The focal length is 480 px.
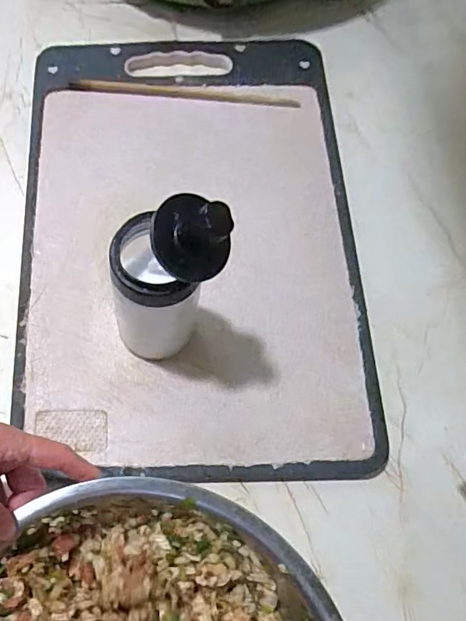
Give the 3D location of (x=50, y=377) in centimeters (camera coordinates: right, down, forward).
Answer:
(-15.3, 5.9, 37.2)

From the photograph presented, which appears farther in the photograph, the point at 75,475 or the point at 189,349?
the point at 189,349

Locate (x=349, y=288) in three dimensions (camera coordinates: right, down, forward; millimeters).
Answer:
(95, -9, 455)

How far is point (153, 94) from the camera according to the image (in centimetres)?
53.7

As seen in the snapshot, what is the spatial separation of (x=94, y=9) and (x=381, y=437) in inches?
21.96

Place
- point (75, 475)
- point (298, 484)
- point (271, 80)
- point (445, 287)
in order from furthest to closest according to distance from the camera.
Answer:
point (271, 80) → point (445, 287) → point (298, 484) → point (75, 475)

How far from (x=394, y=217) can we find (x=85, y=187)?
0.296 meters

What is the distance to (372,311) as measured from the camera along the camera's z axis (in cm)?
45.0

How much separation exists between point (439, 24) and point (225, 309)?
41.4 centimetres

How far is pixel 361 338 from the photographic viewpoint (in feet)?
1.427

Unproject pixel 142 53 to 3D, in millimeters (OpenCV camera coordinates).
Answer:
(-105, -255, 557)

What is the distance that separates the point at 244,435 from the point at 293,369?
2.77 inches

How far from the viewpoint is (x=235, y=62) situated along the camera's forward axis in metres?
0.568

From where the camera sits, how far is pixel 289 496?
0.373 metres

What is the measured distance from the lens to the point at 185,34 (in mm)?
587

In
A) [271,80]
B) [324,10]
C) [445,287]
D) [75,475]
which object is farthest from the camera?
[324,10]

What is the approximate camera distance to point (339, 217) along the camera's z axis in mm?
489

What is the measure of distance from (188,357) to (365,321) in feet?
0.512

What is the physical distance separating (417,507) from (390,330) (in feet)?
0.487

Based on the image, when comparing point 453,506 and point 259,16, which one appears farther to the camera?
point 259,16

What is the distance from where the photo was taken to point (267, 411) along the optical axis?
15.32 inches

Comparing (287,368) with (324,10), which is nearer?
(287,368)

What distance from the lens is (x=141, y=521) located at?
30.3 cm
